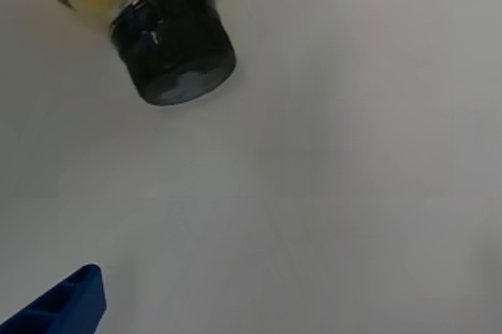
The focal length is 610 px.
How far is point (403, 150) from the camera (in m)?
0.212
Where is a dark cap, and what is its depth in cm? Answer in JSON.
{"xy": [176, 45], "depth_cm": 16.2}
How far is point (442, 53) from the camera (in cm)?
22.8
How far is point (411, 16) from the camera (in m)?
0.232
